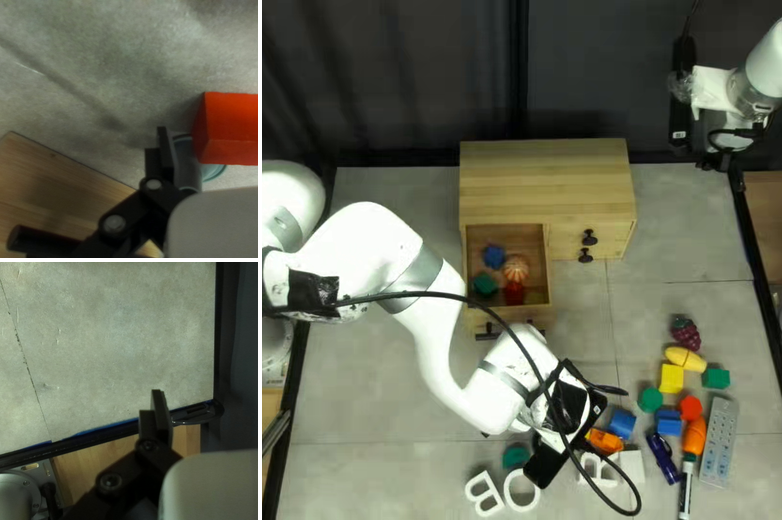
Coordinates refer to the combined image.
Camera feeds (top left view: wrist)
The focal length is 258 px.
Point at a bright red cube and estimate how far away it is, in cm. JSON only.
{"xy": [238, 127], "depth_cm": 14.5}
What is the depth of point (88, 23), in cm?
12.2
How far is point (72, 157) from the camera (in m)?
0.212
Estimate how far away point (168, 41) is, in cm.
12.8
